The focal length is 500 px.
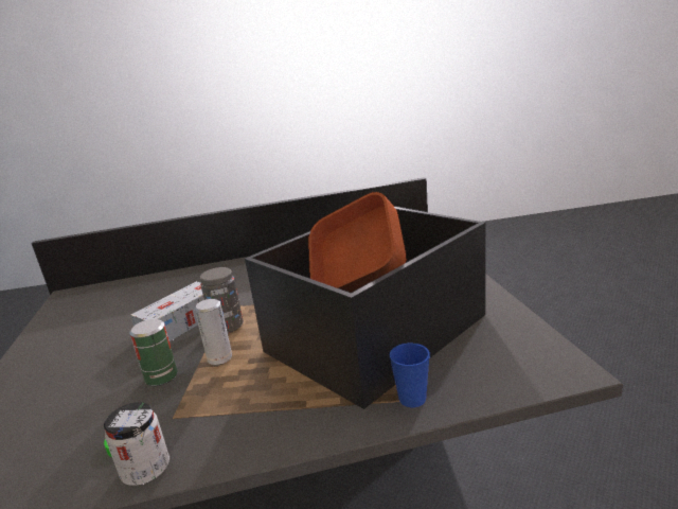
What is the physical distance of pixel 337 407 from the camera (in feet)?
2.888

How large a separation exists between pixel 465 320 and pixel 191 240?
91.0 centimetres

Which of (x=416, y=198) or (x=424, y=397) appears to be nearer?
(x=424, y=397)

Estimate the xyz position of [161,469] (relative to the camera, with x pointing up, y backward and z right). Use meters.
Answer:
(-0.335, -0.774, -0.277)

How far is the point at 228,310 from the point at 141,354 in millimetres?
225

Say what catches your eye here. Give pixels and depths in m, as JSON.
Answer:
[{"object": "jar", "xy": [136, 443], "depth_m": 0.733}, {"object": "can", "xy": [154, 352], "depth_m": 0.971}, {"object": "cup", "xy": [410, 374], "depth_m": 0.821}]

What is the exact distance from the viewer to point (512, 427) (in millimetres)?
2009

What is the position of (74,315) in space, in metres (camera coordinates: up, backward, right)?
(-0.166, -1.351, -0.720)

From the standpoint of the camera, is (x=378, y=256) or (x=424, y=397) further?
(x=378, y=256)

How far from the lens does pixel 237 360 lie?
105.6 centimetres

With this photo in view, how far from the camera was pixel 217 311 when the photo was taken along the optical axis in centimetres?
100.7

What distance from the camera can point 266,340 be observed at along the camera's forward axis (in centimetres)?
104.5

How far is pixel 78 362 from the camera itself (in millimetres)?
1123

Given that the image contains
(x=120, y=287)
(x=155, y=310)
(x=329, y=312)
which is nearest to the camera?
(x=329, y=312)

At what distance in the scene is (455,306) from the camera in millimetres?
1012

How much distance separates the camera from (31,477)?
0.805 m

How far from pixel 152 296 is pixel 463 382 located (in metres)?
0.919

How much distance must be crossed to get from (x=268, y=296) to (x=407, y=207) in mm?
825
